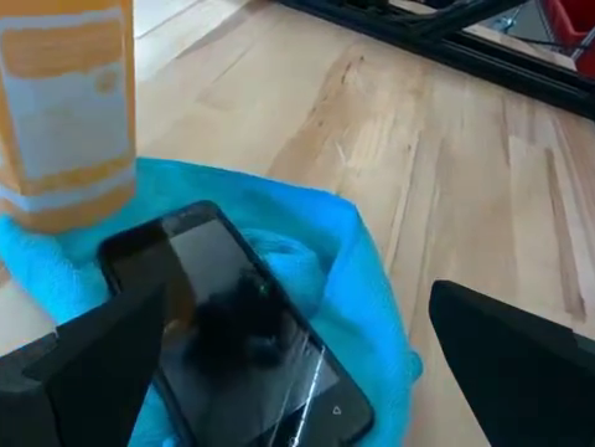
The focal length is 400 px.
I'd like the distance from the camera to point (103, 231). Its depth is about 21.8 centimeters.
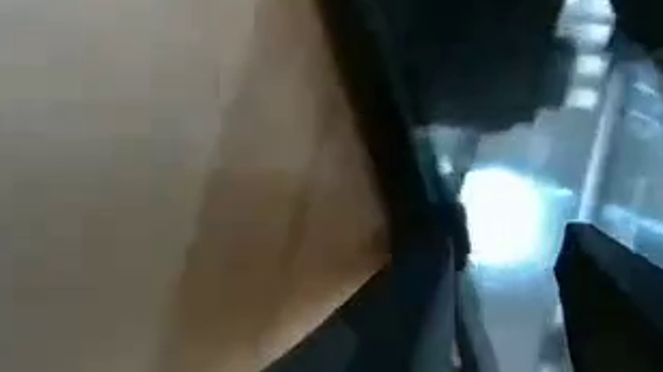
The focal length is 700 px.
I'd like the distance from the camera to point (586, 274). Its depth is about 8.6 centimeters.
